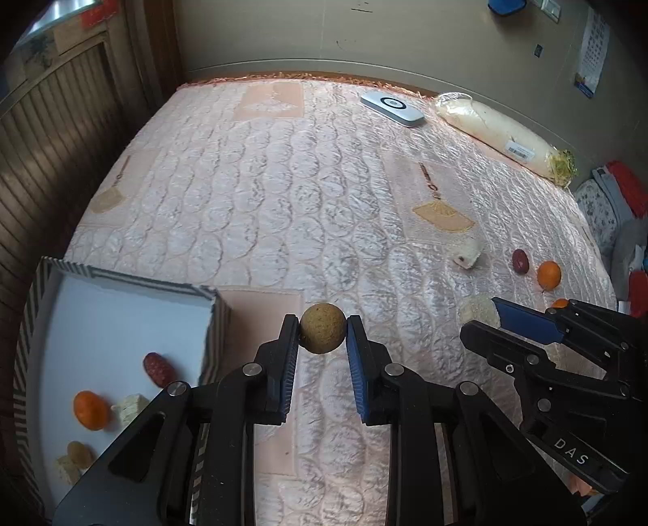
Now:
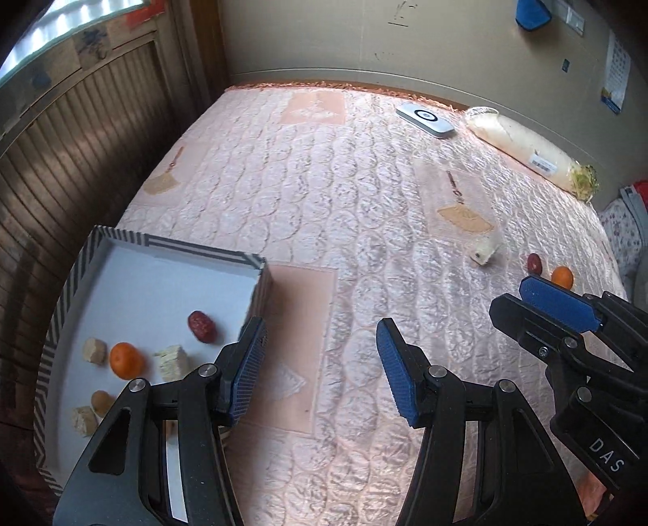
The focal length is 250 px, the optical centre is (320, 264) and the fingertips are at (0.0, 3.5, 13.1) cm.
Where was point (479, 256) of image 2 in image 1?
[463, 259]
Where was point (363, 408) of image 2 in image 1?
[349, 444]
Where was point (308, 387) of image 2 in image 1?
[285, 429]
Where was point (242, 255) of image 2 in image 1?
[191, 288]
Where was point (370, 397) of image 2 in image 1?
[354, 431]
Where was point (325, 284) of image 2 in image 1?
[291, 309]
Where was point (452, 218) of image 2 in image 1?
[429, 217]
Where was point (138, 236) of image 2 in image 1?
[83, 269]
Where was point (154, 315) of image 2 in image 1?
[110, 359]
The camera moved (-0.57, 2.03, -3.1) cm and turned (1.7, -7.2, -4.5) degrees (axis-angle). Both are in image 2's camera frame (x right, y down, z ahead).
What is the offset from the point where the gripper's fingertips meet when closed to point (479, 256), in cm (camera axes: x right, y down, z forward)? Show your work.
Match in image 1: (463, 259)
Lens distortion: too large to triangulate
Depth ≈ 20.5 cm
Right of the camera ≈ 15.4 cm
Down from the camera ≈ -0.8 cm
Offset = (right, down, depth) - fingertips = (15.4, -0.8, 20.5) - (0.0, 3.5, 13.1) = (15.4, -4.3, 7.4) cm
Between the fingers? no
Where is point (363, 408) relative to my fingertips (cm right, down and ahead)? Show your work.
Match in image 1: (349, 444)
Lens distortion: too large to triangulate
Depth ≈ 15.7 cm
Right of the camera ≈ 3.2 cm
Down from the camera ≈ 10.4 cm
Offset = (right, down, depth) - fingertips = (3.2, 10.4, 15.7) - (0.0, 3.5, 13.1) = (3.2, 6.9, 2.6) cm
Between the fingers? no
